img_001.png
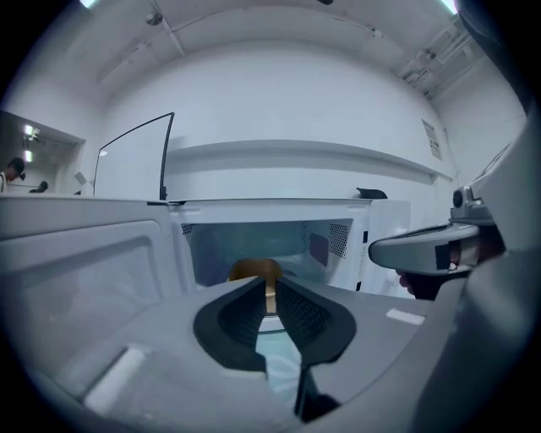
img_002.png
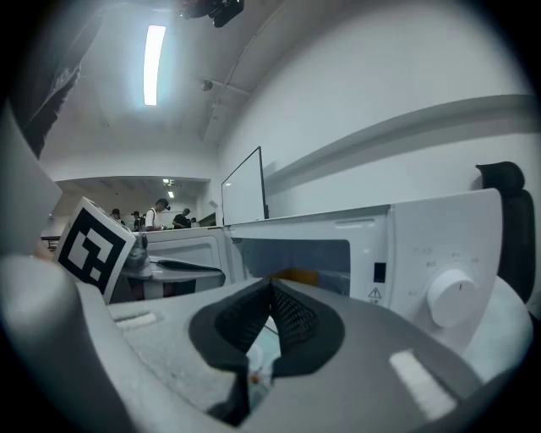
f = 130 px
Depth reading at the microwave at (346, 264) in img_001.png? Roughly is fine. 9 inches
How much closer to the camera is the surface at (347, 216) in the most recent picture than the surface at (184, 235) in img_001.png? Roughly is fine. 2 inches
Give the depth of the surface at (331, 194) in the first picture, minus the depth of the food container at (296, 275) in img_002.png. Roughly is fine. 25 inches
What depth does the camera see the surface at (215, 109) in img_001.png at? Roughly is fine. 32 inches
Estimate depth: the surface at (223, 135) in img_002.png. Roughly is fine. 99 inches
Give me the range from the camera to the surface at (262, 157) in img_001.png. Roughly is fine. 39 inches
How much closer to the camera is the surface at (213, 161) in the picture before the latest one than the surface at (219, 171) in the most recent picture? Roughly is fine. 68 inches
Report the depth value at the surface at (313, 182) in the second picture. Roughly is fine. 42 inches
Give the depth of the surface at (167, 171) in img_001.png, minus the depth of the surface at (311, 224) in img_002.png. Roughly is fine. 32 inches
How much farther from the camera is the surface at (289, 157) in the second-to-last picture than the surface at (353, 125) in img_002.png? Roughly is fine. 15 inches
